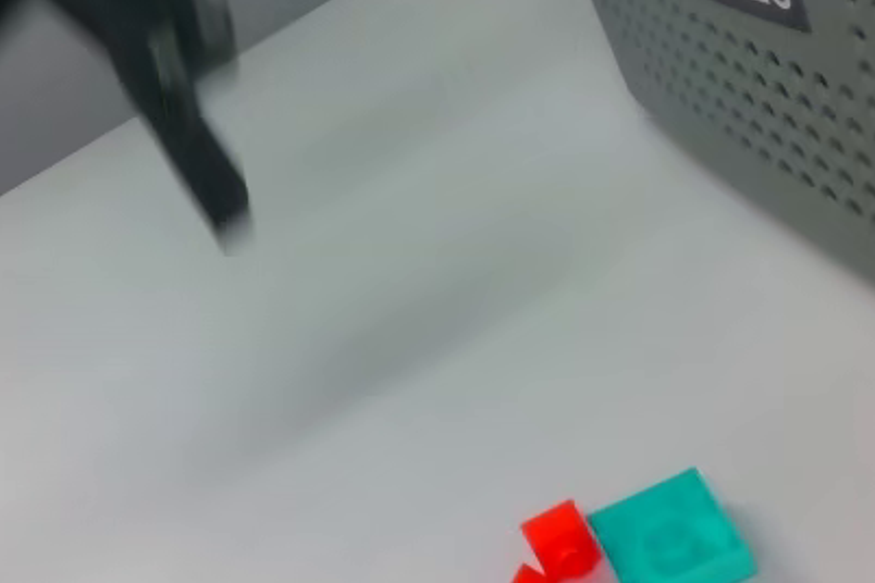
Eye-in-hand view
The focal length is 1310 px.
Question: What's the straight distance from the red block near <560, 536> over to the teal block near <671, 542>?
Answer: Approximately 2.8 centimetres.

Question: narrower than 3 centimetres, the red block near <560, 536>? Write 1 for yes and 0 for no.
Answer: 1

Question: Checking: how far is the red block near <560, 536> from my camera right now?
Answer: Approximately 34.6 centimetres.

